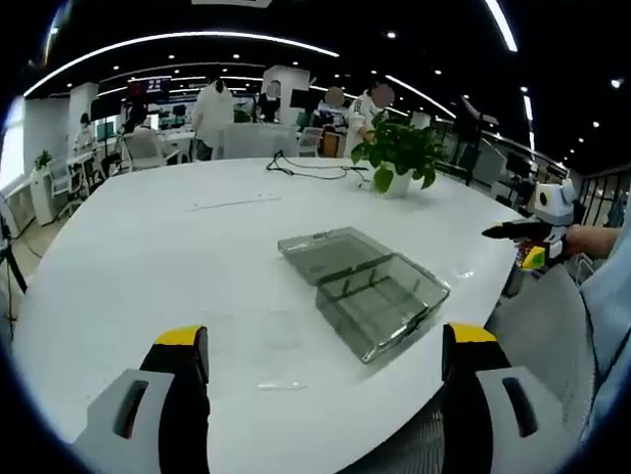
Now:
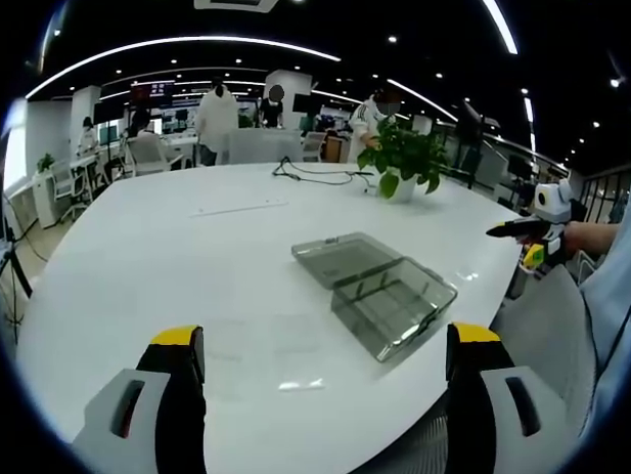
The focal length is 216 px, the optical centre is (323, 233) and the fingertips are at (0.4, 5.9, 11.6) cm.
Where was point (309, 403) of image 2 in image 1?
[294, 403]
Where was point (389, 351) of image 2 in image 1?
[374, 352]
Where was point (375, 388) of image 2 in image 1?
[360, 390]
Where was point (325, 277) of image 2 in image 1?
[310, 274]
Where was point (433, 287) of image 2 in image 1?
[424, 284]
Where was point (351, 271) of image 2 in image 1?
[338, 267]
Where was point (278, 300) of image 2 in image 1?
[263, 296]
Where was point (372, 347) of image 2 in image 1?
[356, 347]
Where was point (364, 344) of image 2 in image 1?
[348, 344]
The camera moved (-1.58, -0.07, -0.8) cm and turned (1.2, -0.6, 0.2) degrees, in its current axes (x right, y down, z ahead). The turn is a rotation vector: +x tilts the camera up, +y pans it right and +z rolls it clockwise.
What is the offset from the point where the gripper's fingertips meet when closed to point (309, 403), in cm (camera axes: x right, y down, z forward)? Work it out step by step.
Same point in image 1: (294, 403)
Lens distortion: too large to triangulate
Estimated depth ~ 16.4 cm
Right of the camera ~ -1.4 cm
Down from the camera ~ 16.8 cm
From the fingertips = (right, down, depth) - fingertips = (-1.4, 16.8, 16.4) - (0.4, 5.9, 11.6) = (-1.8, 10.9, 4.8) cm
Would the fingertips close on that exact spot? no
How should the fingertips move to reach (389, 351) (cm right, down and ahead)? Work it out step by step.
Same point in image 1: (374, 352)
Lens distortion: too large to triangulate
Estimated depth ~ 20.0 cm
Right of the camera ~ 7.1 cm
Down from the camera ~ 12.7 cm
From the fingertips = (right, down, depth) - fingertips = (7.1, 12.7, 20.0) - (0.4, 5.9, 11.6) = (6.7, 6.8, 8.4) cm
Would the fingertips close on that exact spot? no
